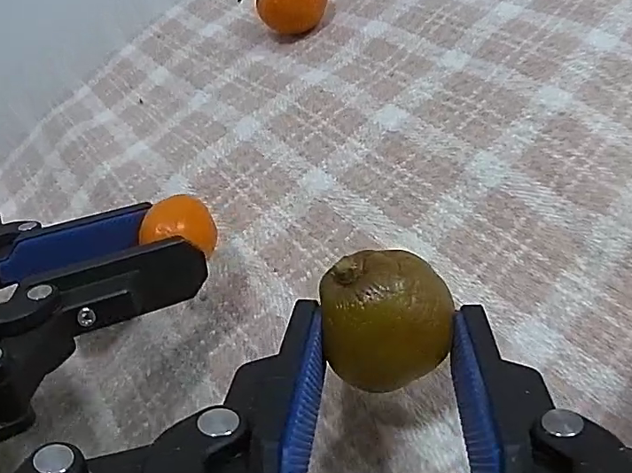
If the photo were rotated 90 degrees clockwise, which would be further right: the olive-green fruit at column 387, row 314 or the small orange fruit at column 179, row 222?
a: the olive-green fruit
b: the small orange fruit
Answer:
b
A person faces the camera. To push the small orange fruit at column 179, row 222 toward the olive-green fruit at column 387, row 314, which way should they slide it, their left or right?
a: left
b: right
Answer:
a
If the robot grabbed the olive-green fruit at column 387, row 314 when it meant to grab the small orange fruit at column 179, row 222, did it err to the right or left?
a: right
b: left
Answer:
a
